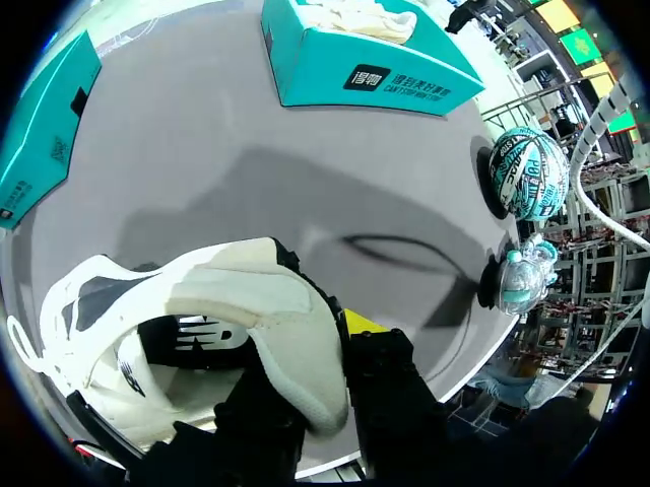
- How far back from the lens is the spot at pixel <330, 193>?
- About 27.9 cm from the camera.
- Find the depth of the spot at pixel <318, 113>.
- Approximately 28.7 cm.
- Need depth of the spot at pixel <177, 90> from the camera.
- Looks like 21.4 cm.
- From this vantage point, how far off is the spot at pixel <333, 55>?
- The depth is 18.4 cm.
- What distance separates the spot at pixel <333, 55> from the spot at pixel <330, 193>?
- Approximately 17.8 cm.
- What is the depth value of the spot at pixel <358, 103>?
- Around 30.7 cm.
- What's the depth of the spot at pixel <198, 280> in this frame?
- Approximately 7.6 cm.
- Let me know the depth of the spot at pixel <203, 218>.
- I'd estimate 22.3 cm.
